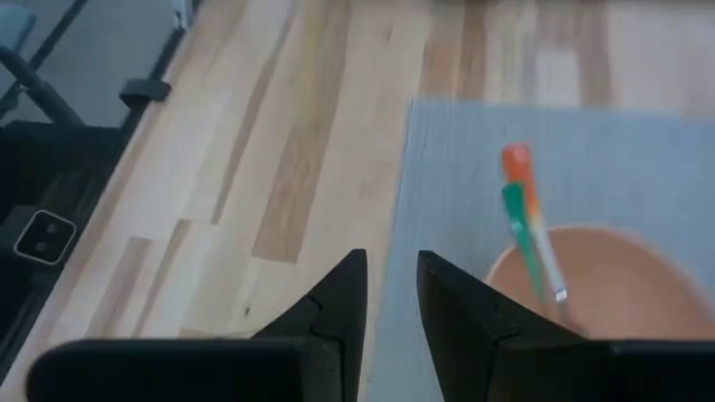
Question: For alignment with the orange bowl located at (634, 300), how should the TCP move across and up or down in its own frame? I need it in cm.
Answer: Right 19.2 centimetres, then down 10.6 centimetres

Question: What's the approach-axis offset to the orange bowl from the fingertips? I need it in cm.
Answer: 12.8 centimetres

